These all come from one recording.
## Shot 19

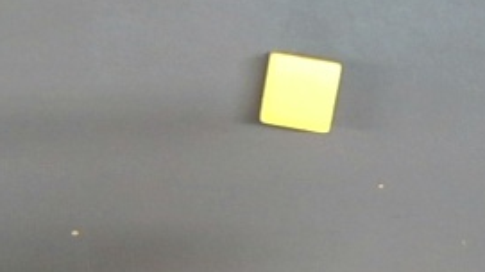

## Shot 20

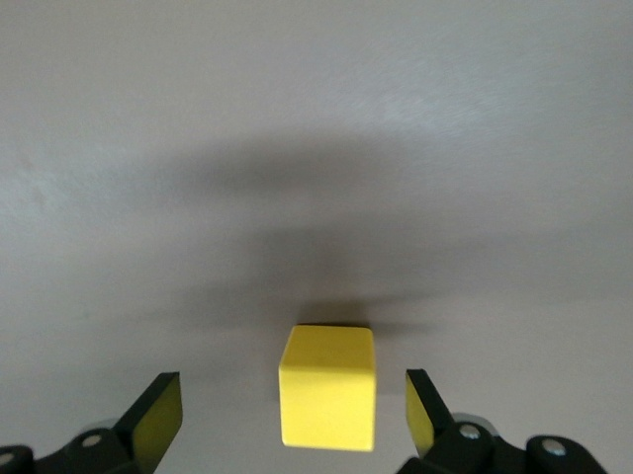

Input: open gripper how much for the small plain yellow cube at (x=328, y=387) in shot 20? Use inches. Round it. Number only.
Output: 2
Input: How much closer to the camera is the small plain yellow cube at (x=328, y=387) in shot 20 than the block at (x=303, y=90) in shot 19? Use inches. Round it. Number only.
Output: 11
